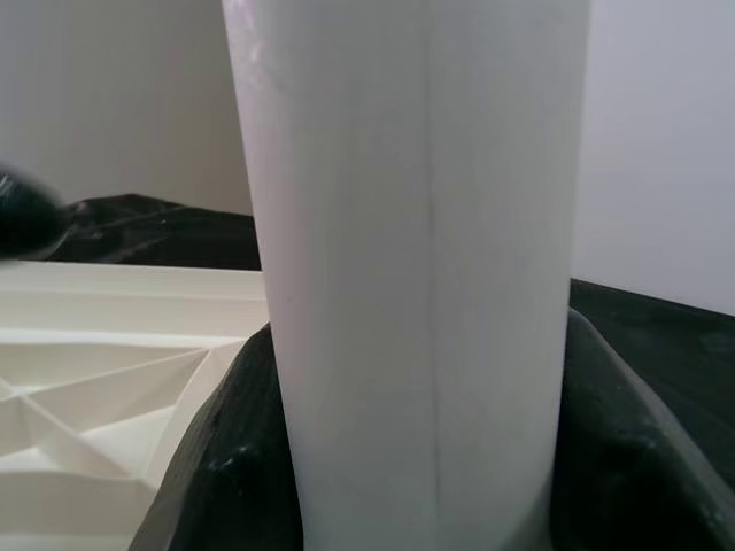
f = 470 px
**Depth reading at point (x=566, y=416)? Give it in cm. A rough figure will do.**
approx. 6 cm

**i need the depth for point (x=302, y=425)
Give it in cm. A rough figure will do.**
approx. 6 cm

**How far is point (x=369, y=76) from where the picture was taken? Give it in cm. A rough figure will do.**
approx. 5 cm

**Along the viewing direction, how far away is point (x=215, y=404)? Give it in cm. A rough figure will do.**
approx. 6 cm

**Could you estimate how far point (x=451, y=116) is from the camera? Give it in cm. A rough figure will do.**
approx. 5 cm

